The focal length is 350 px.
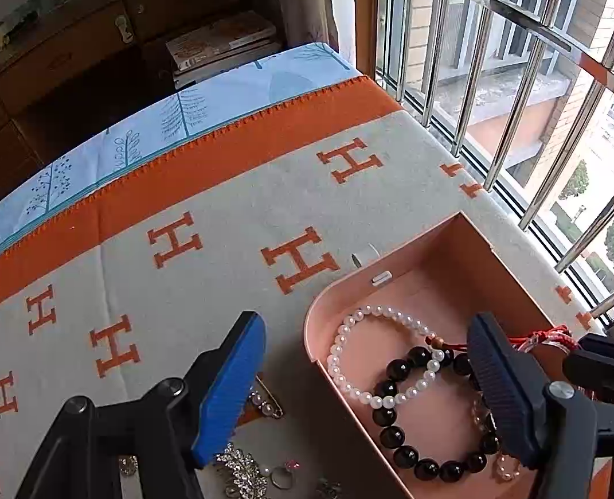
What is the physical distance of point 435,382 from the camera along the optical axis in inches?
8.23

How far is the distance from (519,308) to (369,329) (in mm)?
103

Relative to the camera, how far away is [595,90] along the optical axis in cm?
32.1

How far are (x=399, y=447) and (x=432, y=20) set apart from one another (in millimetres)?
797

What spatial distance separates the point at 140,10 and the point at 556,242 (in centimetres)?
118.7

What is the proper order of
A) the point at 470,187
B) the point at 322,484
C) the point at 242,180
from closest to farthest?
the point at 322,484 < the point at 470,187 < the point at 242,180

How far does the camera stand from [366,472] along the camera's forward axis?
0.190 metres

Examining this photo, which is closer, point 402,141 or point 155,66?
point 402,141

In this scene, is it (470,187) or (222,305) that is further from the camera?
(470,187)

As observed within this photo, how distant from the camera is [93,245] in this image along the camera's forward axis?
310mm

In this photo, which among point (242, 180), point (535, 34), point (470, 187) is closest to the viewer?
point (470, 187)

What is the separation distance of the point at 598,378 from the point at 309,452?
17.3 cm

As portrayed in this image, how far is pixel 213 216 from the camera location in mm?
305

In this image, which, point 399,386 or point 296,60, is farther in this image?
point 296,60

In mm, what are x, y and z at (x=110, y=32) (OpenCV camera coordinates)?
(-587, -585, 744)

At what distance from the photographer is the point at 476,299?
234mm

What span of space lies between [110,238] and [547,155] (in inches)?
27.08

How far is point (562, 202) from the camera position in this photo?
1.656ft

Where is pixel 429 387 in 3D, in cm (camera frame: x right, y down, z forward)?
(7.7, 9.2, 20.8)

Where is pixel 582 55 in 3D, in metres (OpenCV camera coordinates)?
(0.359, -0.260, 0.308)

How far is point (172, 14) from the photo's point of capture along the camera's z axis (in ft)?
2.581

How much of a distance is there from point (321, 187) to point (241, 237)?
8.2 centimetres

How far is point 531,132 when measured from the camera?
0.525 meters
